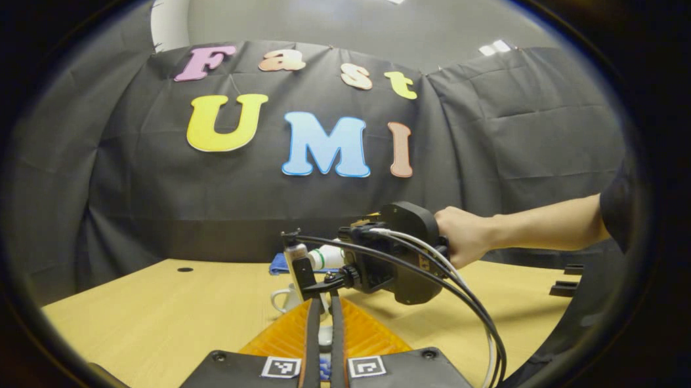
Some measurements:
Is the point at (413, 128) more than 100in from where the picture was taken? No.
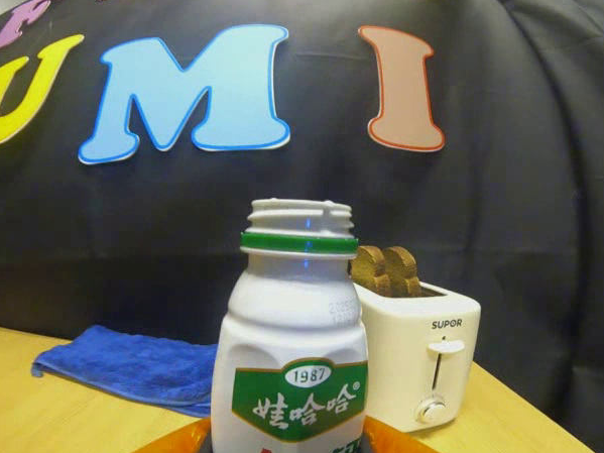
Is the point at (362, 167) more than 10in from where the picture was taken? Yes.
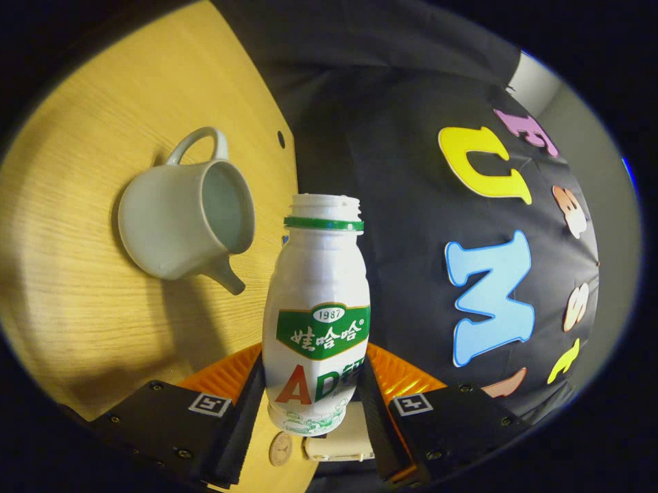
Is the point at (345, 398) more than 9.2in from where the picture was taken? No.
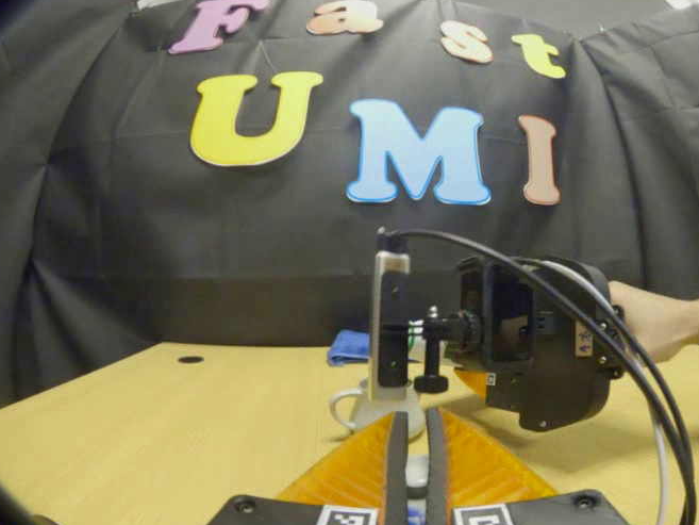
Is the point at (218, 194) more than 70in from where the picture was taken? No.
